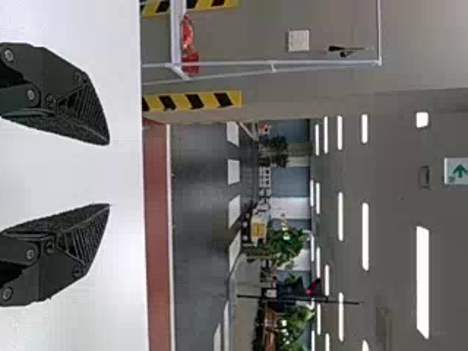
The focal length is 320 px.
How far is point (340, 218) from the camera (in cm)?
828.9
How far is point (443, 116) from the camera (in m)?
3.154
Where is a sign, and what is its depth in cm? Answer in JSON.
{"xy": [459, 165], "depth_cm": 259.0}
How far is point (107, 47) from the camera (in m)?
0.425
